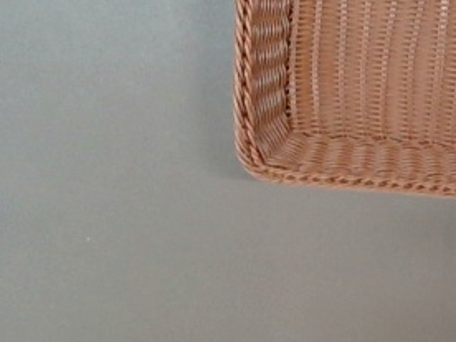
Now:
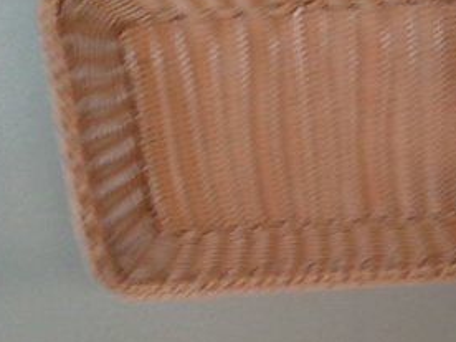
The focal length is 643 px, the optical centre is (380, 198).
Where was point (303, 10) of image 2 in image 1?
out of view
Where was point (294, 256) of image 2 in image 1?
[413, 166]
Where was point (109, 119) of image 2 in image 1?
[272, 20]
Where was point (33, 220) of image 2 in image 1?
[179, 104]
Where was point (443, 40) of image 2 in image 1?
out of view
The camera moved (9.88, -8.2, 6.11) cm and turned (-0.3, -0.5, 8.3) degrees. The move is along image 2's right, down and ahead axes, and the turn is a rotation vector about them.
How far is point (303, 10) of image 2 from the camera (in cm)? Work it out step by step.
In image 1: out of view, so can't triangulate
Depth by eye ≈ 49.3 cm
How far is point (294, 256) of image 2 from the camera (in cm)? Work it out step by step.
In image 1: (413, 166)
Lens distortion: small
Without the rotation = (413, 166) rotated by (0.3, 0.5, -8.3) degrees = (413, 158)
Shift in x = 413 - 294 = 119 px
Pixels from centre = 413 - 380 = 33 px
Depth = (focal length × move right - pixels from centre × move ahead) / shift = (643 × 9.88 - 33 × 6.11) / 119 = (6352.84 - 201.63) / 119 = 6151.21 / 119 = 51.7 cm
